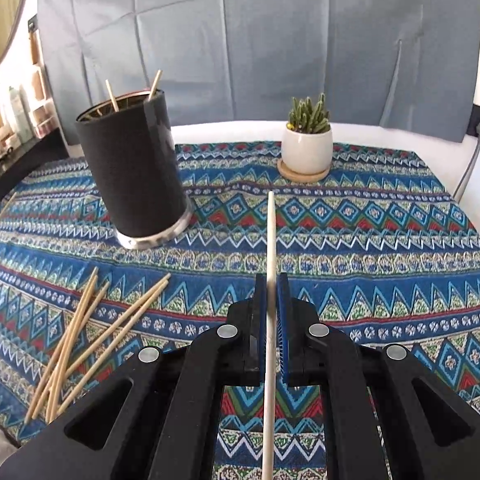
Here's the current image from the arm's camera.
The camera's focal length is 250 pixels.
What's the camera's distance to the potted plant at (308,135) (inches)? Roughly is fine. Approximately 13 in.
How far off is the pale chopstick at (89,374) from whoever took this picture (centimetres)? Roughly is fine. About 16 cm from the camera.
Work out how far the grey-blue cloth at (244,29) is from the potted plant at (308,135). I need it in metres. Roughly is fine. Straight line: 0.30 m.
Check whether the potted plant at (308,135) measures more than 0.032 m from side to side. Yes
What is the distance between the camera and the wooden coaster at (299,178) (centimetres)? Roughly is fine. The wooden coaster at (299,178) sits about 37 cm away.
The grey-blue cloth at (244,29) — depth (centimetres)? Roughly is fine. Its depth is about 41 cm.
